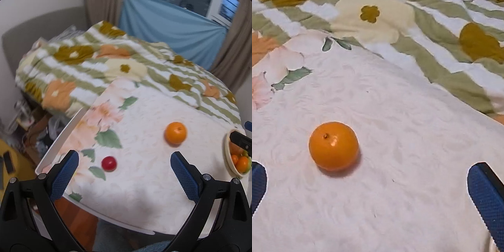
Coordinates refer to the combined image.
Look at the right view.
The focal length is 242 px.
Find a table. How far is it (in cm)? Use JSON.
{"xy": [404, 221], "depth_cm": 24.2}
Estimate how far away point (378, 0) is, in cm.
77.5
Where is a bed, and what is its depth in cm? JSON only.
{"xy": [424, 17], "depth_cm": 71.5}
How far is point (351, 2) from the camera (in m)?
0.795
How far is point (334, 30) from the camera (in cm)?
77.0
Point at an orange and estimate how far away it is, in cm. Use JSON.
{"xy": [334, 146], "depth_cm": 26.0}
